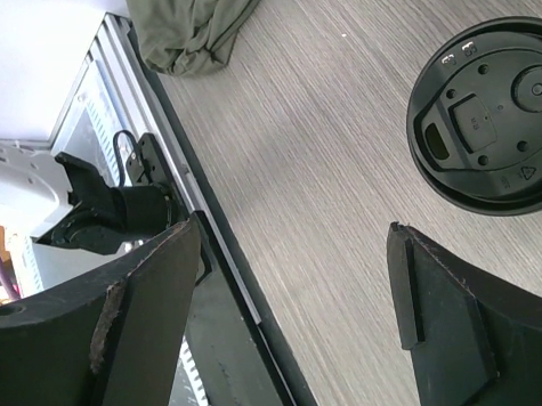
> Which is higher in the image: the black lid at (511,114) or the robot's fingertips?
The black lid at (511,114).
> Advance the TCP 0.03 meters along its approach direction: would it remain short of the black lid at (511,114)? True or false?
True.
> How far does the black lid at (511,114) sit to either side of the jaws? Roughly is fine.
Right by 9 centimeters.
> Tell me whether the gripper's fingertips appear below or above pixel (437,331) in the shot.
Above.
